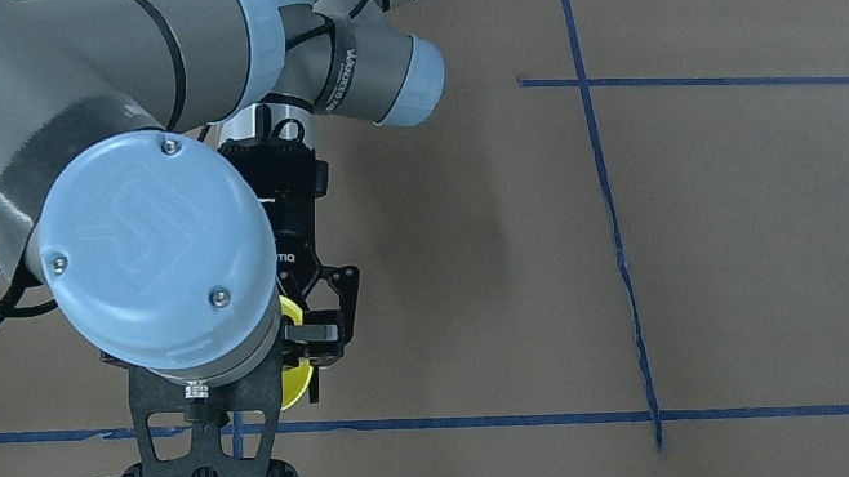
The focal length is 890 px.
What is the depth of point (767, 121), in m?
1.011
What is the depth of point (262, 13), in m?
0.458
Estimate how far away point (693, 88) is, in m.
1.022
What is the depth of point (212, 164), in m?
0.293
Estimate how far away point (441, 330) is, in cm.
88.6
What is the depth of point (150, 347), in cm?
29.9
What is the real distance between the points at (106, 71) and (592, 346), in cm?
65.7
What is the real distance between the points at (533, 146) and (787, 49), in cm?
36.1
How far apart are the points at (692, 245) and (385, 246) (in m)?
0.324
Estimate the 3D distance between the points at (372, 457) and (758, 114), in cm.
61.0
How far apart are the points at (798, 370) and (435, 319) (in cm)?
36.2
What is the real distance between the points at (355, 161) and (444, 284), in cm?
17.0
